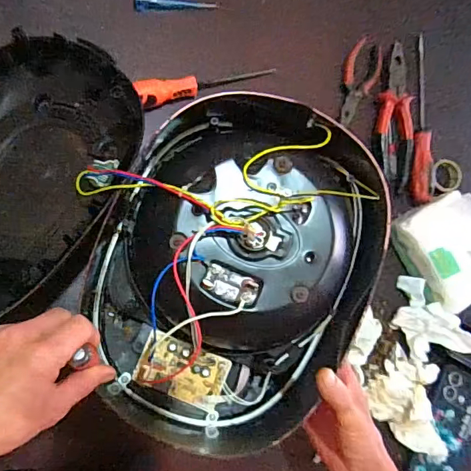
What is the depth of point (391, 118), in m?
0.620
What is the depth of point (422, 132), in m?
0.622
